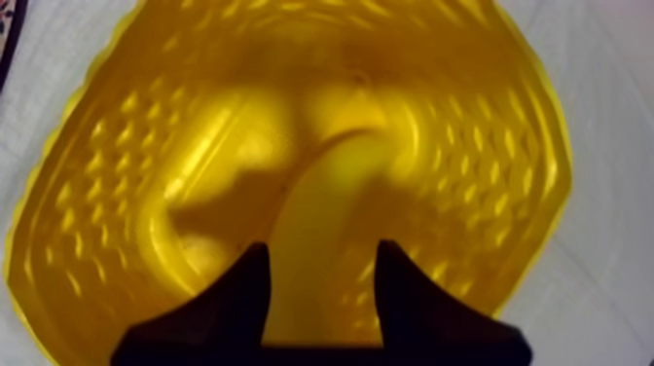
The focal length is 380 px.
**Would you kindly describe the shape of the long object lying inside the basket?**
It is elongated and gently curved at its far end.

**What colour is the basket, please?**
Bright yellow.

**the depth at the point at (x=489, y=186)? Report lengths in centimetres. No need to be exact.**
18 centimetres

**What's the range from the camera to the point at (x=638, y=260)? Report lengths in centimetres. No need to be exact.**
31 centimetres

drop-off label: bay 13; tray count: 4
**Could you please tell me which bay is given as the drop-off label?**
Bay 13.

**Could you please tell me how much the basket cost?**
Sorry, the photo can't show that.

